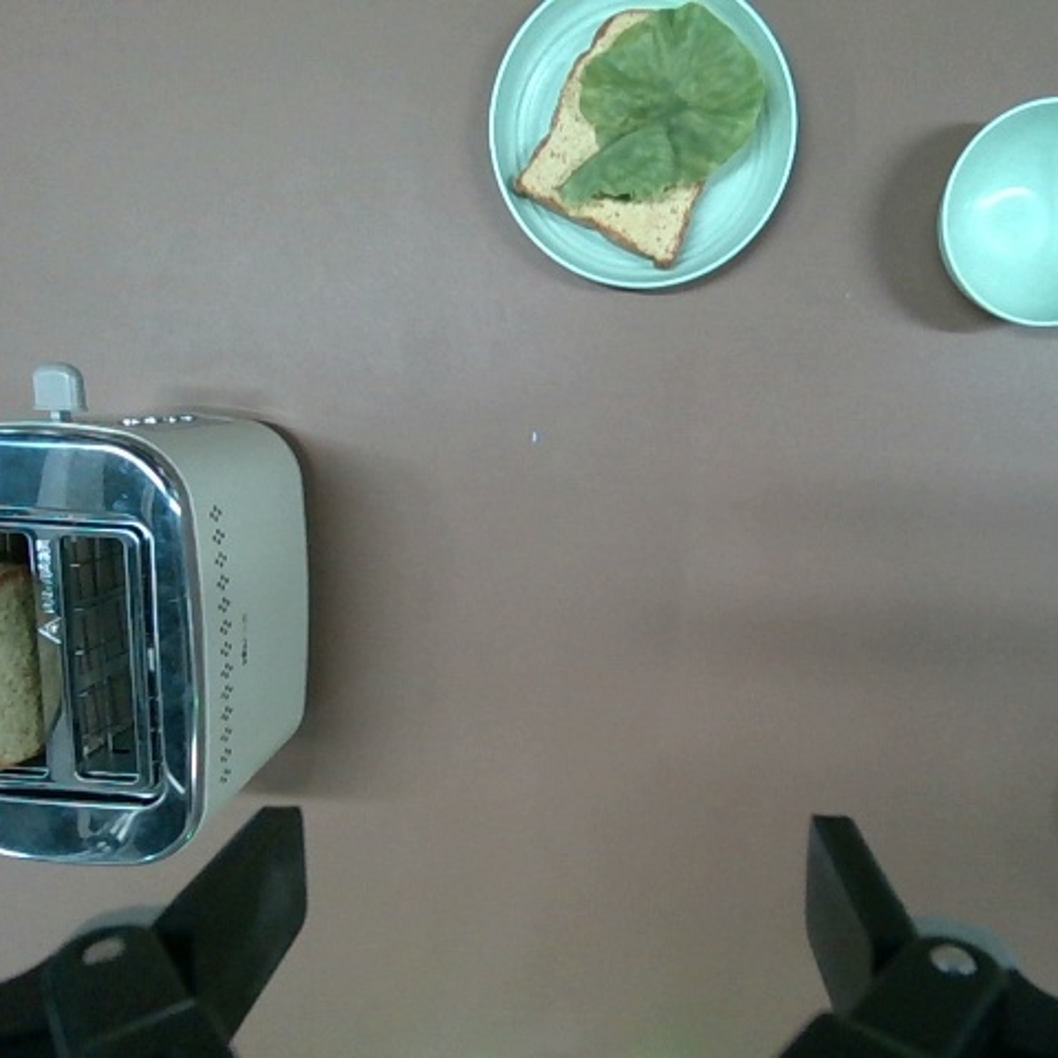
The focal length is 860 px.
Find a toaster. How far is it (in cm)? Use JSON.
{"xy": [155, 527], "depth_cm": 44.5}
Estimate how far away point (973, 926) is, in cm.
65.8
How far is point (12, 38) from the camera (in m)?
0.572
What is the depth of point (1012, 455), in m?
0.597
